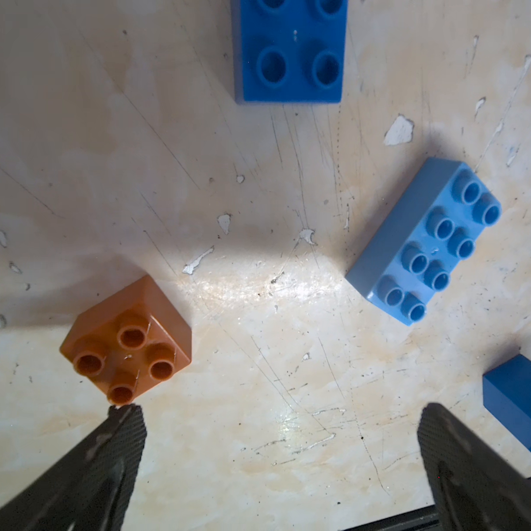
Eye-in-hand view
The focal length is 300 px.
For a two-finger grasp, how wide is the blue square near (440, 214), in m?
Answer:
0.036 meters
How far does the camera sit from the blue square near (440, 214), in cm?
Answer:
11.6 centimeters
